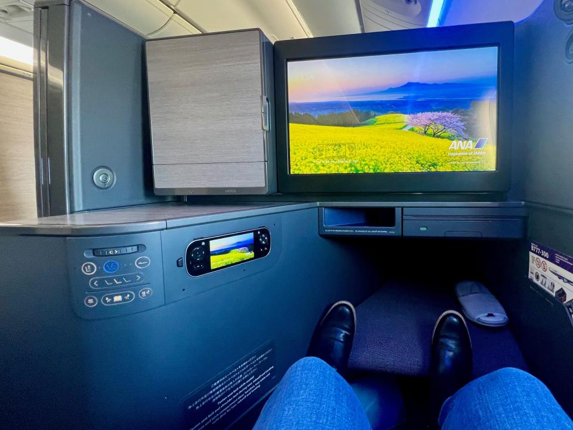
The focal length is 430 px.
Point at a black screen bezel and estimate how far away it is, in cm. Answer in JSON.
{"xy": [400, 46], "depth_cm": 104.0}
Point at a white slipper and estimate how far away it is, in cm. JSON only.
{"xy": [480, 304], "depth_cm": 120.5}
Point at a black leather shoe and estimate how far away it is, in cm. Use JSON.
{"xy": [449, 358], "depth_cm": 96.9}
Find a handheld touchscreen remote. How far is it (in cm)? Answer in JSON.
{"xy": [226, 251], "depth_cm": 79.1}
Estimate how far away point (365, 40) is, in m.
1.054
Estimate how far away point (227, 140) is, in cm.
105.0
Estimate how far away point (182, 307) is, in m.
0.717
